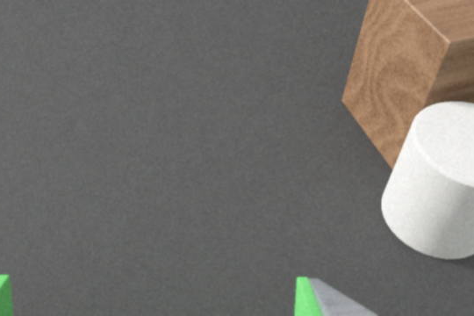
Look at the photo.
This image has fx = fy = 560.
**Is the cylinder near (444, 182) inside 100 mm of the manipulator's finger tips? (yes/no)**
Yes.

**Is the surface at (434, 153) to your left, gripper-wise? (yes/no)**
No.

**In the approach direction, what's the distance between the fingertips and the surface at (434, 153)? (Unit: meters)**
Roughly 0.017 m.

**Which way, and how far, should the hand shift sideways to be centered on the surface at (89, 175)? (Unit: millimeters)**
Roughly 23 mm left.

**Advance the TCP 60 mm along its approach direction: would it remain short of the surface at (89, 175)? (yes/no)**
No.

